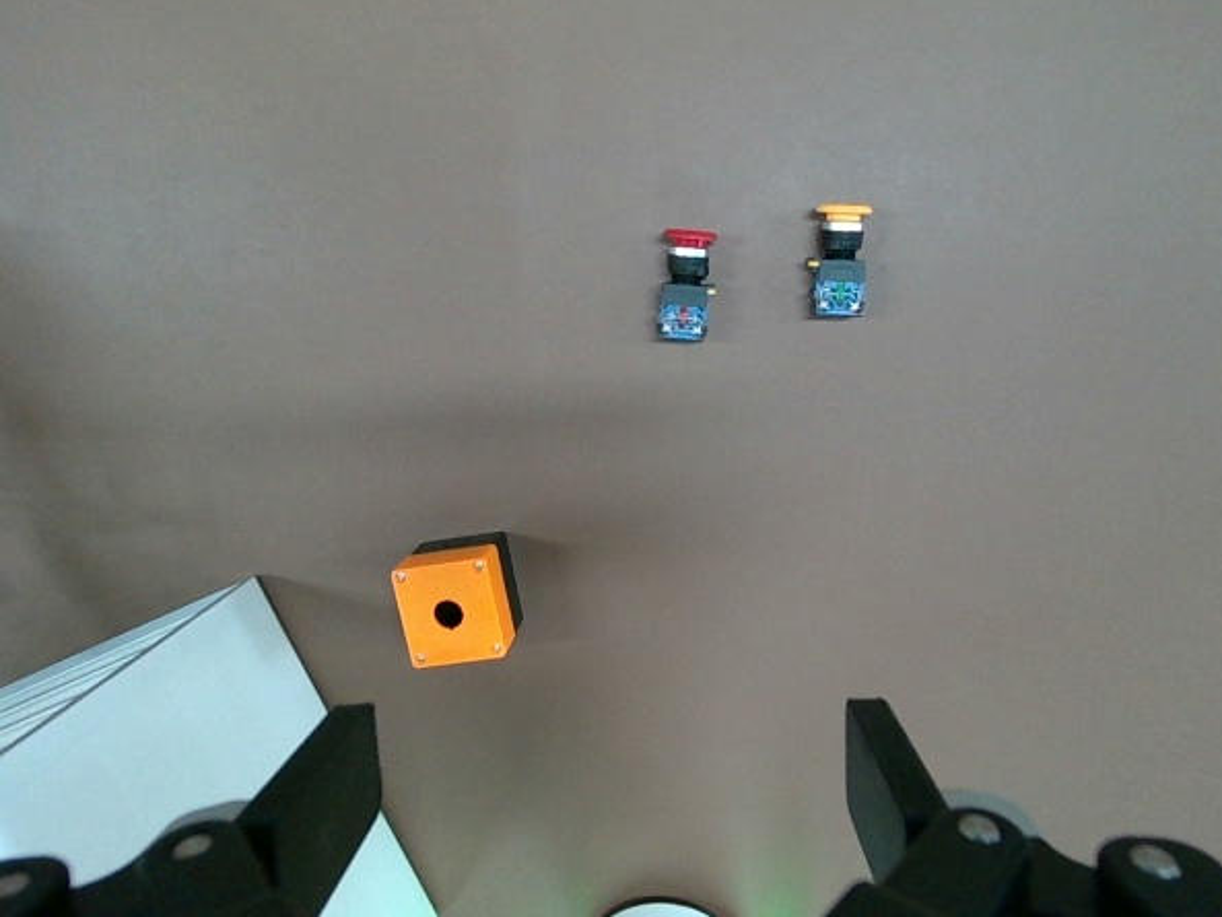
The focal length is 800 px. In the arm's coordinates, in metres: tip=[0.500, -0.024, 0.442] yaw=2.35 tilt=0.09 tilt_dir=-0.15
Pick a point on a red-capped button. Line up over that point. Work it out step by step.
Red-capped button: at (685, 238)
Spot straight below the gripper: (686, 404)
Offset right in the picture ~ 0.001 m
Offset up in the picture ~ 0.121 m
Picture right, in the arm's axes = (cos(yaw), sin(yaw)) = (cos(2.35), sin(2.35)) = (-0.703, 0.711)
Picture up, in the arm's axes = (-sin(yaw), cos(yaw)) = (-0.711, -0.703)
Move = offset right * picture right + offset up * picture up = 0.001 * (-0.703, 0.711) + 0.121 * (-0.711, -0.703) = (-0.087, -0.084) m
Goal = tip + move = (0.500, -0.024) + (-0.087, -0.084) = (0.413, -0.108) m
Length of the move = sqrt((-0.087)**2 + (-0.084)**2) = 0.121 m
Lined up before the move (within 0.02 m)? 0.121 >= 0.02, so no
